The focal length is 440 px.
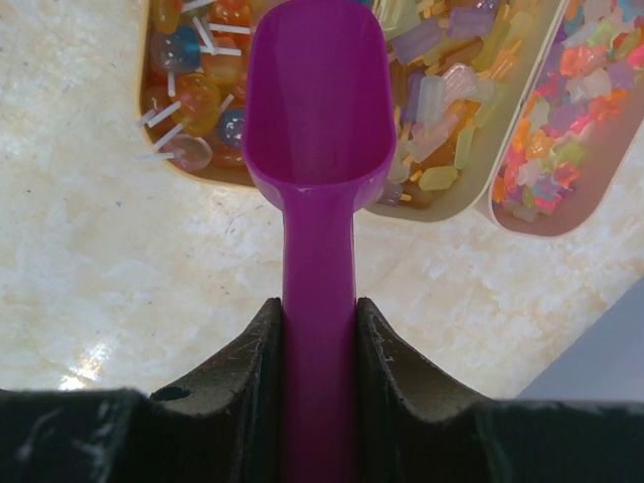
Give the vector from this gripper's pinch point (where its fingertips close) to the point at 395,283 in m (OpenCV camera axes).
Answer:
(0.058, 0.011, 0.193)

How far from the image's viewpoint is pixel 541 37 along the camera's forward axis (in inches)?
9.30

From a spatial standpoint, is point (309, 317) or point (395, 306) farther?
point (395, 306)

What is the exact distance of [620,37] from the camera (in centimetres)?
26.7

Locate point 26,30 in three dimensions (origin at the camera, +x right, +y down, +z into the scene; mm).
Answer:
(-142, -101, 212)

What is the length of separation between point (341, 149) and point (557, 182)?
0.708ft

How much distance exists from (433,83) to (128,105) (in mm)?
168

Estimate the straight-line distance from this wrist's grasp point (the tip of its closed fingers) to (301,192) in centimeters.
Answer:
3.9

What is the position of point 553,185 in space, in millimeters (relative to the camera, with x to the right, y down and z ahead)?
(170, -41, 312)

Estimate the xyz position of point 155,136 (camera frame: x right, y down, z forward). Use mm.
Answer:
(-78, -50, 208)

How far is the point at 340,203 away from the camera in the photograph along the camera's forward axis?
0.464 ft

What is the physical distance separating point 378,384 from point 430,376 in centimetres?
1.0

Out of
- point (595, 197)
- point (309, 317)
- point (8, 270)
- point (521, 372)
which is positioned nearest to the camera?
point (309, 317)

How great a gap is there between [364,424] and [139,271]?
22.3cm

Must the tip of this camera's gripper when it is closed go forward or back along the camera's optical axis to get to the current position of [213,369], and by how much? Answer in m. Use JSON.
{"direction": "back", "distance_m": 0.064}

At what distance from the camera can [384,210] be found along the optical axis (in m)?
0.267

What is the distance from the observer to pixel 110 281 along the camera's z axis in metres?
0.280

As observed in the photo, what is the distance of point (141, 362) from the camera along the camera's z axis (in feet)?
1.026

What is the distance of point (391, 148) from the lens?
6.11 inches

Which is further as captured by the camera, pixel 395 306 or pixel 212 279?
pixel 395 306

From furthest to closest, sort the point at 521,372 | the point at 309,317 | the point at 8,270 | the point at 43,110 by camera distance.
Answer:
the point at 521,372
the point at 8,270
the point at 43,110
the point at 309,317

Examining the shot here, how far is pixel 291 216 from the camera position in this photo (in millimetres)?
140

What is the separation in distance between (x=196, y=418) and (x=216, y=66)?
20.7 cm

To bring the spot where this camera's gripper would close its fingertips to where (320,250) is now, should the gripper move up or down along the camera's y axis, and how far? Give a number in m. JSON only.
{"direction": "up", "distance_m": 0.019}

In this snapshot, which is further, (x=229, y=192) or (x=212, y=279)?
(x=212, y=279)

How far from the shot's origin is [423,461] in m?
0.050

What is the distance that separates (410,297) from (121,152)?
233 millimetres
